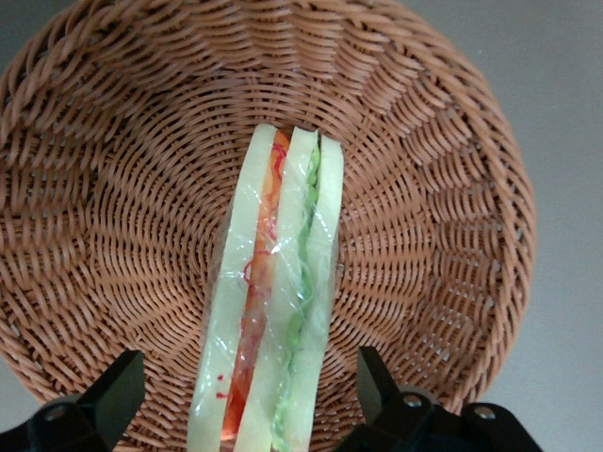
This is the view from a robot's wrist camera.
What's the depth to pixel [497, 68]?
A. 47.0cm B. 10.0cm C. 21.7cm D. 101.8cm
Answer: C.
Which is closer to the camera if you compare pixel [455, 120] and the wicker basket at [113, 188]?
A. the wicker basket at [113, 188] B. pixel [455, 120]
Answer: B.
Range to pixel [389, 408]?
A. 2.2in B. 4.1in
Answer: B.
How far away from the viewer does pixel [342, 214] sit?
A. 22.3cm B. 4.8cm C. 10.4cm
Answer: A.
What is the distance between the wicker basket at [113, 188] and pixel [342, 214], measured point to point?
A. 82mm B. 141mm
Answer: B.
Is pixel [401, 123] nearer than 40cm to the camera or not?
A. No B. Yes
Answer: B.
